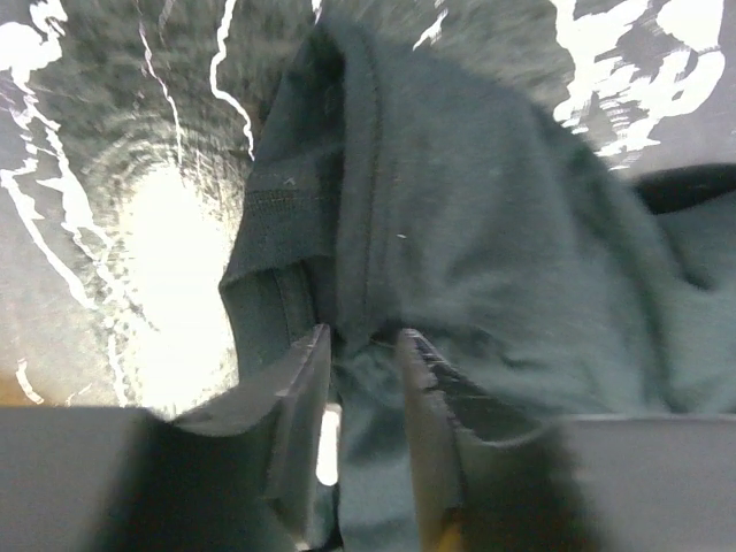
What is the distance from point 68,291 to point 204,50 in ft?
0.270

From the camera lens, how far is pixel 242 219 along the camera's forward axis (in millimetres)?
132

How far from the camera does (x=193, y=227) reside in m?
0.135

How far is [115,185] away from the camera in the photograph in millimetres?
126

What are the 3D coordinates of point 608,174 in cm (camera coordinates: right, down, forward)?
(7.9, -3.5, 14.8)

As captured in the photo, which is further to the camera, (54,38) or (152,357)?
(152,357)

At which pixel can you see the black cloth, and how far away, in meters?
(461,219), 0.142 meters

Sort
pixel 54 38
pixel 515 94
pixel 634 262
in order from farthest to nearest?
pixel 634 262, pixel 515 94, pixel 54 38

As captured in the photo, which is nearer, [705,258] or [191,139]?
[191,139]

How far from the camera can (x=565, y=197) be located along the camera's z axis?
5.86 inches

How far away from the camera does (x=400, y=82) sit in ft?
0.408

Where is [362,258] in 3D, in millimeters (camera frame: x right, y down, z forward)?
(-2, -7, 140)

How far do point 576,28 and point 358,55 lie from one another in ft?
0.222

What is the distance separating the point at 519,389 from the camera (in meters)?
0.176

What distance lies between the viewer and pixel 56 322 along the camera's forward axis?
0.455ft

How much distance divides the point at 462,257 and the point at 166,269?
94 millimetres

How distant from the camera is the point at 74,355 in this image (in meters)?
0.144

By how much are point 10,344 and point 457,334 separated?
0.144 metres
